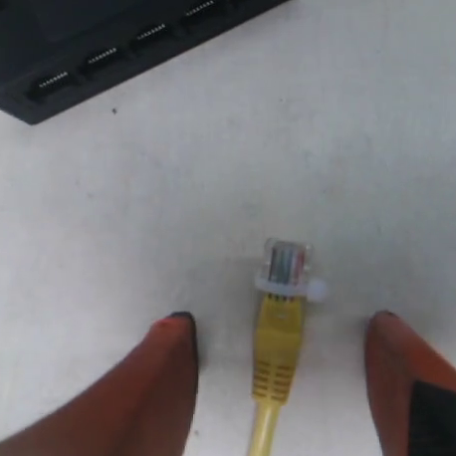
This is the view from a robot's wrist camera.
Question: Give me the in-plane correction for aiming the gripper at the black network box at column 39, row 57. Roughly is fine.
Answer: left: 6 cm; up: 7 cm

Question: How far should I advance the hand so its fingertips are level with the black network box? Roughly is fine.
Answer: 2 cm

